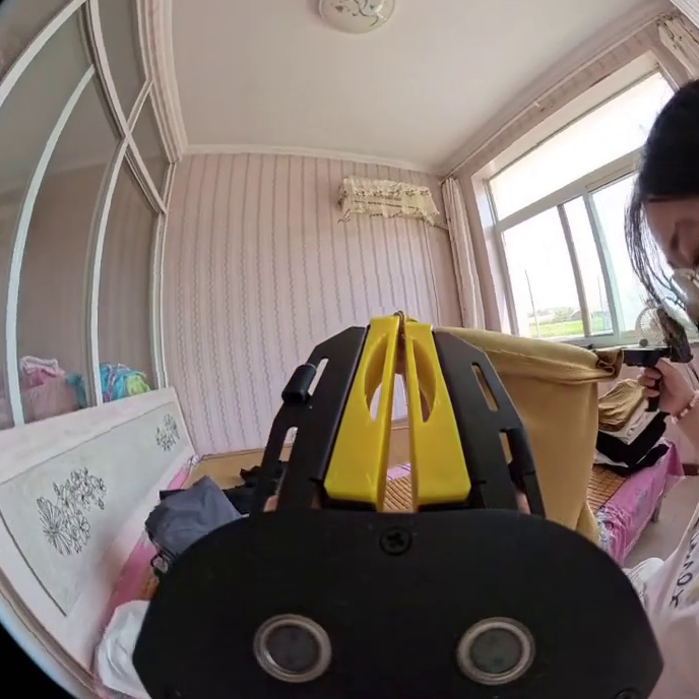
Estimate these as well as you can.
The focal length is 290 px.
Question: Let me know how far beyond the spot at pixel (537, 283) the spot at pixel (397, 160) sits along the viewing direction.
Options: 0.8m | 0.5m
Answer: 0.5m

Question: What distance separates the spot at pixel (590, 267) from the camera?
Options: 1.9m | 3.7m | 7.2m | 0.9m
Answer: 1.9m

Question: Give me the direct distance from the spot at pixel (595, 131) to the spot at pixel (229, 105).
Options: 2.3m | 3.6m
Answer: 3.6m

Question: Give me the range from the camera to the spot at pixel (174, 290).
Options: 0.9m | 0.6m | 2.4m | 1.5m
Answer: 2.4m

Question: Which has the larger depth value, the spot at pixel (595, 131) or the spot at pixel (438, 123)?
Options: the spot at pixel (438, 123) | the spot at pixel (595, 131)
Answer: the spot at pixel (438, 123)

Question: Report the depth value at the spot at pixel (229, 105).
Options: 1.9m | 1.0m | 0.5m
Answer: 1.9m

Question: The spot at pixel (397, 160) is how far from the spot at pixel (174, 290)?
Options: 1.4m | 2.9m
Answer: 2.9m

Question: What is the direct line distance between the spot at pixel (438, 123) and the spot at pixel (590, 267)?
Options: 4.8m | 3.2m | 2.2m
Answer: 2.2m

